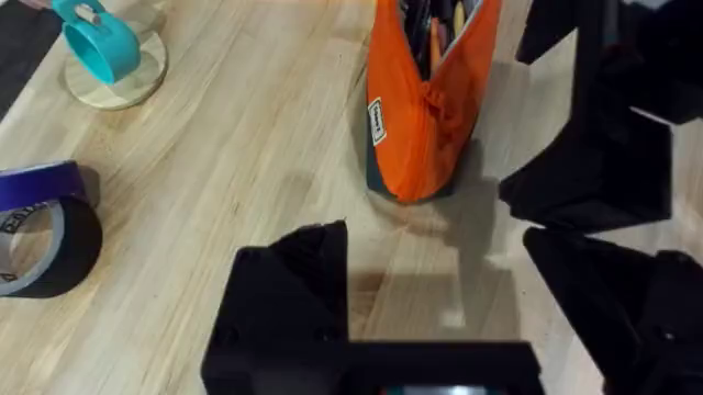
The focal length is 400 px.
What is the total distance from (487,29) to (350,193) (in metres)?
0.173

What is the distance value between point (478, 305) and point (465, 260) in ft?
0.126

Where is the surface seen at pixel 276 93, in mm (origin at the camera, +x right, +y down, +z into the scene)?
(-71, -106, 394)

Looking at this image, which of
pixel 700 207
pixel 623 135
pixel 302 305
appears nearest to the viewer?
pixel 302 305

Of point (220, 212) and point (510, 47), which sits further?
point (510, 47)

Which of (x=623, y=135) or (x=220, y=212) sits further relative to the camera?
(x=220, y=212)

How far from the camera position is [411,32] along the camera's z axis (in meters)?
0.367

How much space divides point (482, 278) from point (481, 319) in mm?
34

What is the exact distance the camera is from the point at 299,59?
40.3 cm

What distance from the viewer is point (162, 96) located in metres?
0.398

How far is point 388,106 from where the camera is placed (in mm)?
317

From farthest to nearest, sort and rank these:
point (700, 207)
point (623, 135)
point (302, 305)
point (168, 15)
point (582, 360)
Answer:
point (168, 15) > point (700, 207) > point (582, 360) > point (623, 135) > point (302, 305)

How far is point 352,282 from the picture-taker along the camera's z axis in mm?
341

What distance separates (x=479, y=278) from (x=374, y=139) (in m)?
0.148

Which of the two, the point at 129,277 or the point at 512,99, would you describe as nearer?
the point at 129,277

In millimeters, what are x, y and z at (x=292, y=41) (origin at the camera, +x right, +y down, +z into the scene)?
(-57, -164, 409)

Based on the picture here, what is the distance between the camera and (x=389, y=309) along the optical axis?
335 millimetres

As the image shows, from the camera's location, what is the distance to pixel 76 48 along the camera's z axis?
1.138 ft

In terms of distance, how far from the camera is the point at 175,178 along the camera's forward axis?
373 mm

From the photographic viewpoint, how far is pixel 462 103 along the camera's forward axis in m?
0.315

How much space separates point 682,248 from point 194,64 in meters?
0.480

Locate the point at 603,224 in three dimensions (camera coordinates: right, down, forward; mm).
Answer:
(113, 10, 177)

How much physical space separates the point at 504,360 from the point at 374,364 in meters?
0.029
